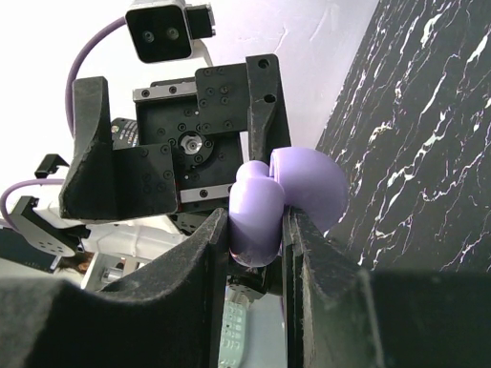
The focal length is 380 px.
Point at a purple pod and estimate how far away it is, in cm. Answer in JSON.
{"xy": [312, 181], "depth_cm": 13.8}
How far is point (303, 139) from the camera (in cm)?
81.8
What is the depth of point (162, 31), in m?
0.271
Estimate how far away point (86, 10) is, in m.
0.692
